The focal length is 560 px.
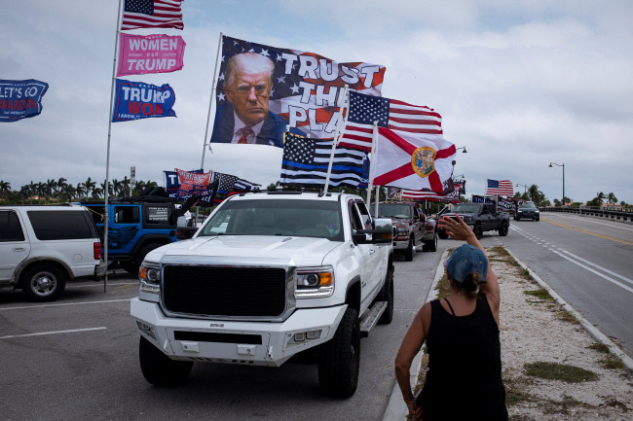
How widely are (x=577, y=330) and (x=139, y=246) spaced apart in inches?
438

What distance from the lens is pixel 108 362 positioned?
658cm

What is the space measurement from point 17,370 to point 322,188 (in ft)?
39.9

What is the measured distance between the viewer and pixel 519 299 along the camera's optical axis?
10305 mm

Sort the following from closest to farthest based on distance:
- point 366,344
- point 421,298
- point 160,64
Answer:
1. point 366,344
2. point 421,298
3. point 160,64

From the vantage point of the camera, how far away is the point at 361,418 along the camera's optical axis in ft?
16.0

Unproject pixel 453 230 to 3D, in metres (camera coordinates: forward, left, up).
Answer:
(3.68, -0.89, -0.13)

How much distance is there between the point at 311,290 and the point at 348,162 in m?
9.13

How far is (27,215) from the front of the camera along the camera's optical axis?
11.3 meters

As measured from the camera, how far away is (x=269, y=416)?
4.89 metres

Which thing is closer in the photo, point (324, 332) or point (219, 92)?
point (324, 332)

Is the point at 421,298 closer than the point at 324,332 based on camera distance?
No

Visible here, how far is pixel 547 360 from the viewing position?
6.29 meters

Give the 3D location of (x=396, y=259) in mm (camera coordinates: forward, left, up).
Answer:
(20234, -2885, -1748)

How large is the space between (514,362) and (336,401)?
2.20 meters

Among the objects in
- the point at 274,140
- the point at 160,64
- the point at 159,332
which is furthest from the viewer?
the point at 274,140

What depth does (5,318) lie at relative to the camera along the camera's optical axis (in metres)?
9.48

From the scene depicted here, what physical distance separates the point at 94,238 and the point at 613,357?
9.83 m

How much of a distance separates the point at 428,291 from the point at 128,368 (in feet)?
23.9

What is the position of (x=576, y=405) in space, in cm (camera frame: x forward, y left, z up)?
(485, -223, -168)

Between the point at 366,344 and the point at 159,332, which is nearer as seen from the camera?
the point at 159,332

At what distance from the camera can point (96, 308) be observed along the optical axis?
1043 cm

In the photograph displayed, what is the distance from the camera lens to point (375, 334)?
8.09m
